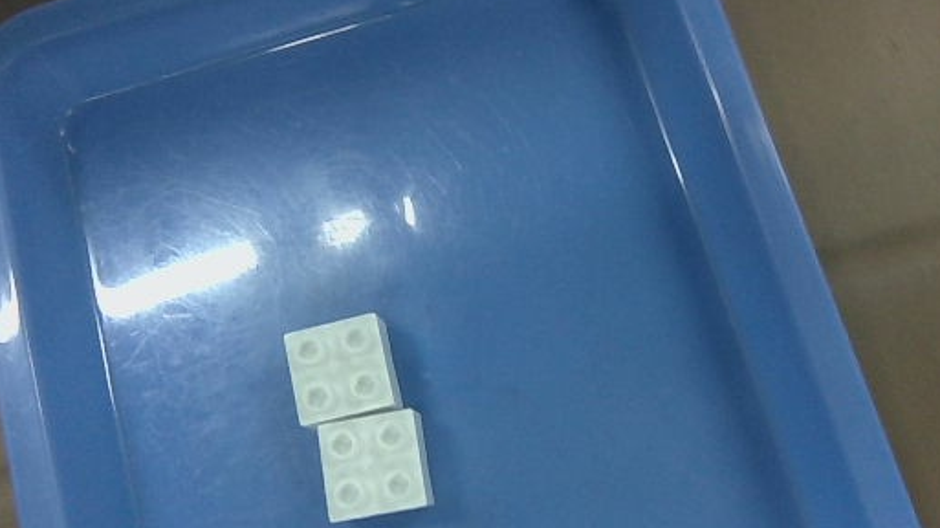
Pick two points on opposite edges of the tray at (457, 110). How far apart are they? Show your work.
Real size ≈ 26.3 cm
Opposite edges: (10, 449), (826, 286)
Size in pixels = √((826 - 10)² + (449 - 286)²) = 832 px
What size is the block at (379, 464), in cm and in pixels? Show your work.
Real size ≈ 3.3 cm
Opposite edges: (323, 473), (425, 457)
Size in pixels = √((425 - 323)² + (473 - 457)²) = 103 px
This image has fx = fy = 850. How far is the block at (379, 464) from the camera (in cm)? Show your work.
Distance from the camera = focal length · real size / size in pixels = 850 · 3.3 / 103 = 27.2 cm
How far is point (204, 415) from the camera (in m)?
0.298
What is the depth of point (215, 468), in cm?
29.4
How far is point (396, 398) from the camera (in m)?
0.280
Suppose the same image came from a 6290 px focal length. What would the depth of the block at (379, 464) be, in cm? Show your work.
Distance from the camera = focal length · real size / size in pixels = 6290 · 3.3 / 103 = 201.5 cm
